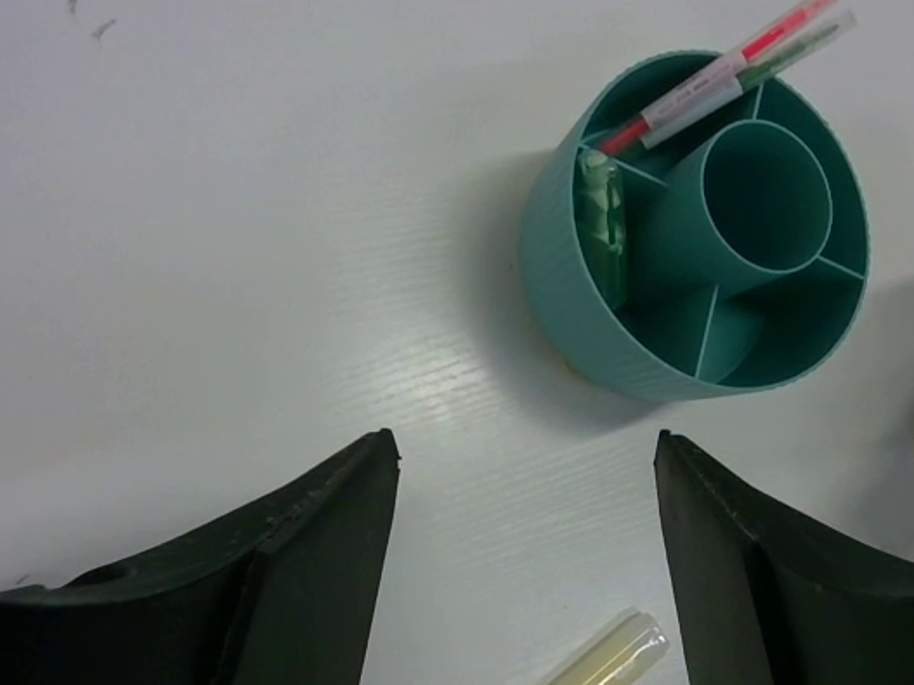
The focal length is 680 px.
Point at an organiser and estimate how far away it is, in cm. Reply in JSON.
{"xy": [746, 222], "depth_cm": 31.4}
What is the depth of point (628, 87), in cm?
28.8
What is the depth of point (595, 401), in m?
0.35
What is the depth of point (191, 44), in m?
0.31
